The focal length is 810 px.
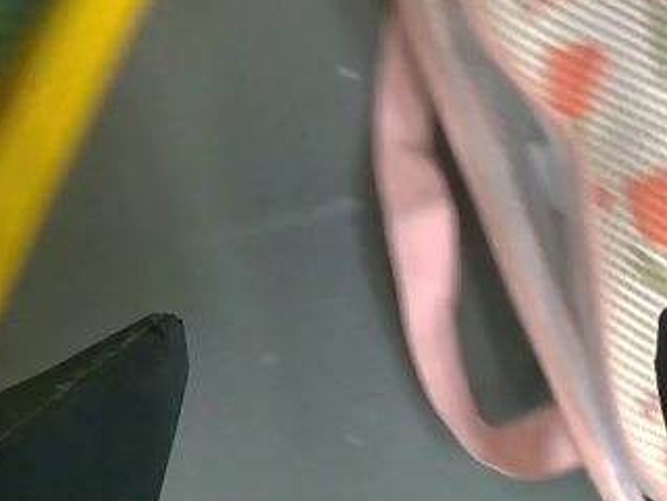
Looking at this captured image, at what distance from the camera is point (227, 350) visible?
0.817 feet

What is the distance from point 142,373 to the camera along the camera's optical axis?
0.131 meters

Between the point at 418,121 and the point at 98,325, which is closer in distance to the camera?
the point at 98,325

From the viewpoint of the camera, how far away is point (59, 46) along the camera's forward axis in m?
0.172

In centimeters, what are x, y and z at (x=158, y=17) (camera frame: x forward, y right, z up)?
(23.6, -5.0, 6.7)

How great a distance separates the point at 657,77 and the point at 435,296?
0.095 metres

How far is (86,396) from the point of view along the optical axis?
0.360 feet

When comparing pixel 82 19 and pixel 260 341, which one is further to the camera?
pixel 260 341

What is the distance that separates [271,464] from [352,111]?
0.113 m

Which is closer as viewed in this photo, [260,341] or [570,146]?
[570,146]

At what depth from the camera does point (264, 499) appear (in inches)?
10.08

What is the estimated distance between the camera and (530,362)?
286 mm

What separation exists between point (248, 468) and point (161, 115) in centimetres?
10.9

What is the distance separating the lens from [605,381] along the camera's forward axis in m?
0.232

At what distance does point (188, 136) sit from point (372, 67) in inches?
2.49

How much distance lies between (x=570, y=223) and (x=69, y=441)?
0.170 m

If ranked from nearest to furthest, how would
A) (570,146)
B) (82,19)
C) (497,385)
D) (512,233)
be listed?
(82,19)
(570,146)
(512,233)
(497,385)

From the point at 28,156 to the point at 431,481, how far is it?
6.78 inches

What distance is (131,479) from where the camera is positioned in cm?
12.6

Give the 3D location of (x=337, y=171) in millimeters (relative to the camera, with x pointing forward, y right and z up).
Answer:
(257, 2, 25)

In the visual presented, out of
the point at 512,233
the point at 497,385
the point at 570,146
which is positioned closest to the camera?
the point at 570,146

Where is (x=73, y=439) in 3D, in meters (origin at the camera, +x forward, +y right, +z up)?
(0.107, -0.033, -0.024)

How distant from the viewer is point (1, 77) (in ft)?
0.620
